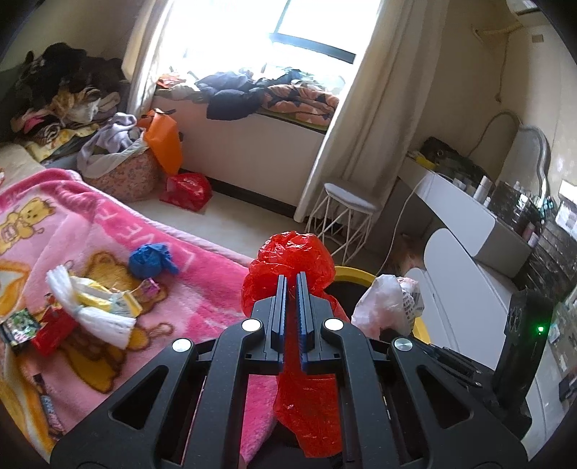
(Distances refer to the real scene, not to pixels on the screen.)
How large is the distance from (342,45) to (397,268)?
1941mm

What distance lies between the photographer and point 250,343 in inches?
2.84

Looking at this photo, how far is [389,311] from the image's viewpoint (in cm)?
17.6

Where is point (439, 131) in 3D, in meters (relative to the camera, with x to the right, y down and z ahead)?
(0.979, -0.639, 1.094)

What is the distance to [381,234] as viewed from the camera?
1.449 metres

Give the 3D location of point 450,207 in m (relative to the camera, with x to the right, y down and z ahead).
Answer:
(0.594, -0.080, 0.655)

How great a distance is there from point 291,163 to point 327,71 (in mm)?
1088

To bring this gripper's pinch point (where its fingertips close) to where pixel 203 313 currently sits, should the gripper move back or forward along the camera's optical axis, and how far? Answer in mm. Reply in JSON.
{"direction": "forward", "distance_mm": 143}

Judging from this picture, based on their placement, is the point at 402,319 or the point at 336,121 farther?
the point at 336,121

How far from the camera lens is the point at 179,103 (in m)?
1.286

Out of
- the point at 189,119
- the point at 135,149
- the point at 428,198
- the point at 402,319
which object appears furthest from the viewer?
the point at 189,119

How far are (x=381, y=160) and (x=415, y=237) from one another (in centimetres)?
53.8

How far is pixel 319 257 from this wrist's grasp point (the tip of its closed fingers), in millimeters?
28

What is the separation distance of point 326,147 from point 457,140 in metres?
0.948

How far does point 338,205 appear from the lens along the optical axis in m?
1.164

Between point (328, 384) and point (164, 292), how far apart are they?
10.55 inches

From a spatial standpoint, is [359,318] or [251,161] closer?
[359,318]

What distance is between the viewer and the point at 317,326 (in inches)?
3.26

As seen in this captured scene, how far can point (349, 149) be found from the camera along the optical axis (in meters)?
1.201

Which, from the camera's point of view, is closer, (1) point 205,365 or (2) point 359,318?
(1) point 205,365

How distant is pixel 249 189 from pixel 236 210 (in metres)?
0.194

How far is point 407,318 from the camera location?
179 millimetres

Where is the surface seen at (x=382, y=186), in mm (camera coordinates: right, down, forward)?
(589, -274, 1292)

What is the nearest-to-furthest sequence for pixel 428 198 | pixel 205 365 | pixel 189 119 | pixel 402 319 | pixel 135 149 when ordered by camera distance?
pixel 205 365, pixel 402 319, pixel 428 198, pixel 135 149, pixel 189 119

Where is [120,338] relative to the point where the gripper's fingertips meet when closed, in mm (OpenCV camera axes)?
(-185, 85, 40)

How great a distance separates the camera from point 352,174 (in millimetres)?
1299

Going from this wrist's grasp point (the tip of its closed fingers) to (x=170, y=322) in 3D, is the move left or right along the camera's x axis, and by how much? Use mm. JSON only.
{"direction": "left", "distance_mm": 153}
